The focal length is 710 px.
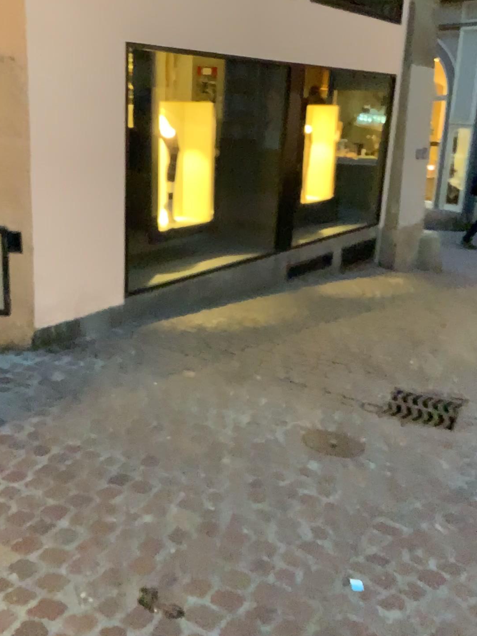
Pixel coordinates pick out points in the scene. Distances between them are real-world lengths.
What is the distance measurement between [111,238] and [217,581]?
2.83 m

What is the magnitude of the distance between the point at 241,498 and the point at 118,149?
2558mm

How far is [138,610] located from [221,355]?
2.50 metres

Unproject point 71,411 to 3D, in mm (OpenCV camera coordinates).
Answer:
(-813, 457, 3453)

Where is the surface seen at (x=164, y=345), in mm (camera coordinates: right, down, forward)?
(-473, 175, 4564)

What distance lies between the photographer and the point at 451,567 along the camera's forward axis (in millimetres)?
2423

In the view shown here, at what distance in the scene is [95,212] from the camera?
4.45 metres

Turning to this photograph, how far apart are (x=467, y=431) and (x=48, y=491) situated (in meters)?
2.08

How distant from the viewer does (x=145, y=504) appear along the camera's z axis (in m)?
2.67

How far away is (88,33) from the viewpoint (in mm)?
4102

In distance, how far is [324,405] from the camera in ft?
12.6

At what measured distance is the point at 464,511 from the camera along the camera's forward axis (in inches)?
111

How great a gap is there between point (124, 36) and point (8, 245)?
149cm

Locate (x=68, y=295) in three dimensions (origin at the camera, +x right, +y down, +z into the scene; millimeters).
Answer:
(-1081, -144, 4485)

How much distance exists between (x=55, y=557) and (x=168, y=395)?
60.5 inches

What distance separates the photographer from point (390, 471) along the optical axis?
3127mm

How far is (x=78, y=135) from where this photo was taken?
4219 mm

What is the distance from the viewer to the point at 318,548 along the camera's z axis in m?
2.49
